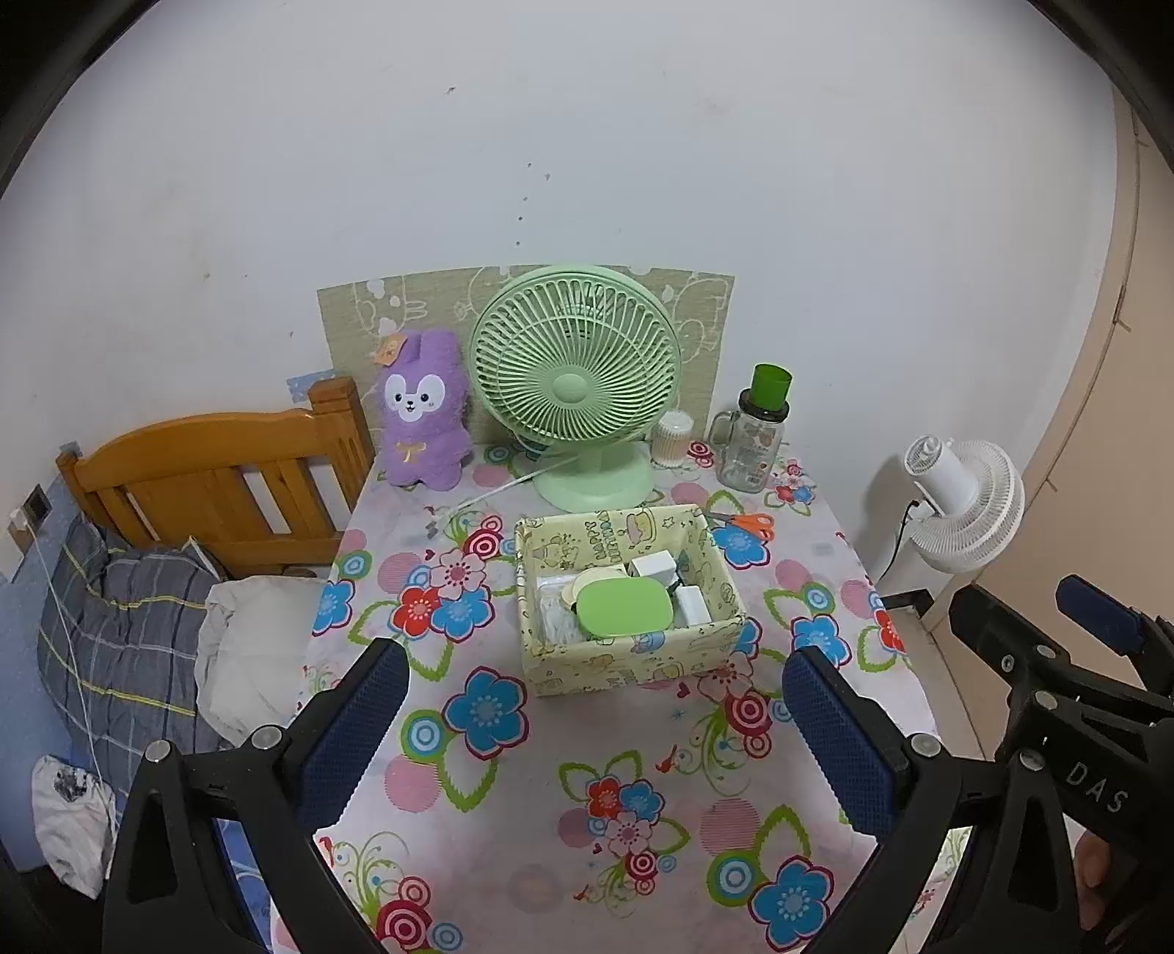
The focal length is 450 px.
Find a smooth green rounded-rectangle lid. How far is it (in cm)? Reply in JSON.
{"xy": [633, 604], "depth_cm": 42.9}
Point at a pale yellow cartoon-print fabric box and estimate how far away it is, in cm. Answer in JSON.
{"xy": [572, 541], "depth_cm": 47.6}
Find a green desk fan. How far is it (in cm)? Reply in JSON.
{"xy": [572, 352], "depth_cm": 39.7}
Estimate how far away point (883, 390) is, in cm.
71.0
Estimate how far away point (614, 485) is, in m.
0.62
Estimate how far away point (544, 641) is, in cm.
43.3
